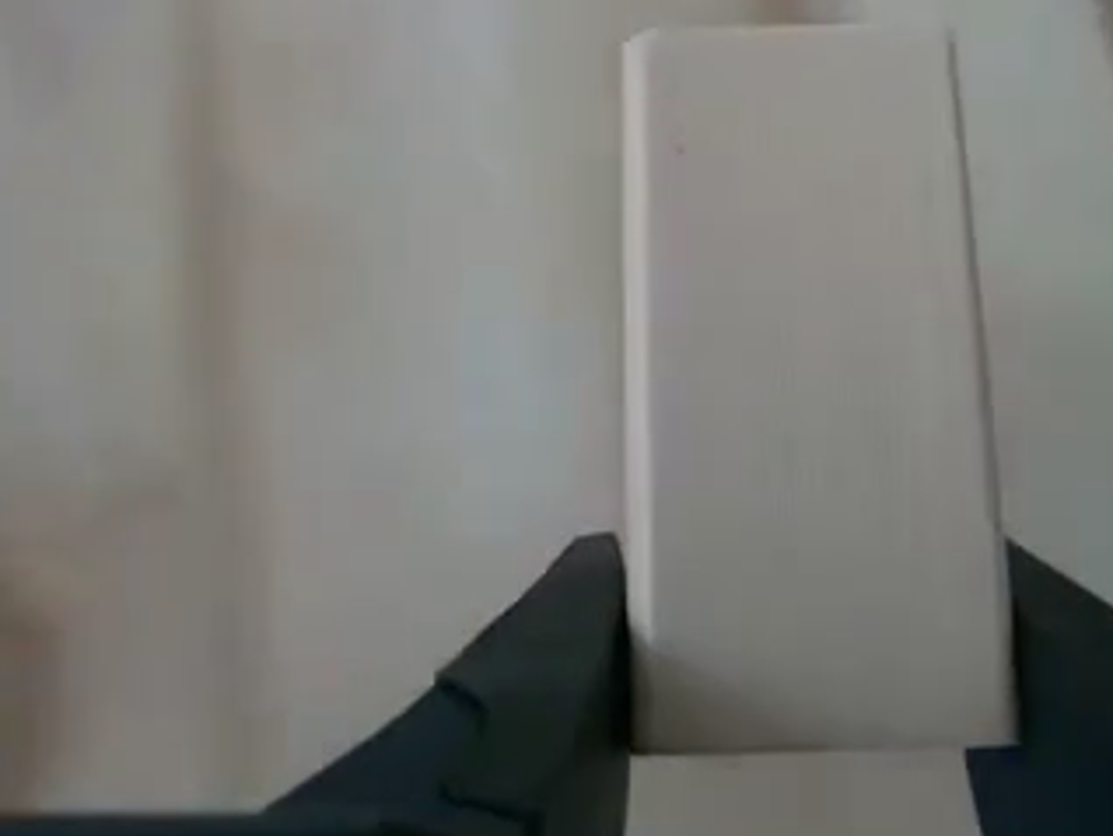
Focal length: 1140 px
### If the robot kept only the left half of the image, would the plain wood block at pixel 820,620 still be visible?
no

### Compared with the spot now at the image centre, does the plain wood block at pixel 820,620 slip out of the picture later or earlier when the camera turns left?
earlier

